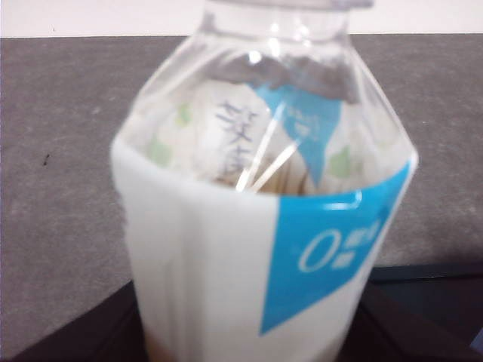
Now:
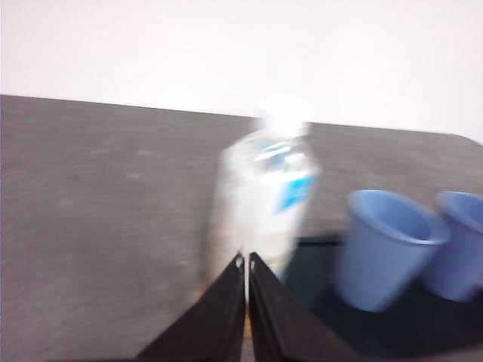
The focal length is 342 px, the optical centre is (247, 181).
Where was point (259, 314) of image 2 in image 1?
on the gripper
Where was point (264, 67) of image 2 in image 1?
out of view
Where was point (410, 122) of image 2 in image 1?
out of view
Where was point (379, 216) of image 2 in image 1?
out of view
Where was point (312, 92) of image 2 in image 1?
out of view
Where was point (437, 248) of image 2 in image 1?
out of view
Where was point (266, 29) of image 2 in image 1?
out of view
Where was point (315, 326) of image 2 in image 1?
on the gripper
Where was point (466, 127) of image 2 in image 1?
out of view
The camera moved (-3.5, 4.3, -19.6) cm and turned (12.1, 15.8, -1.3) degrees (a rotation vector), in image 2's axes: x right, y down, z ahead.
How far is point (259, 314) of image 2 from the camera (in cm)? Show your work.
Same point in image 1: it moves with the camera, so can't triangulate
Depth by eye ≈ 9.3 cm
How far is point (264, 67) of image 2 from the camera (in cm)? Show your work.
Same point in image 1: out of view, so can't triangulate
Depth by eye ≈ 75.4 cm
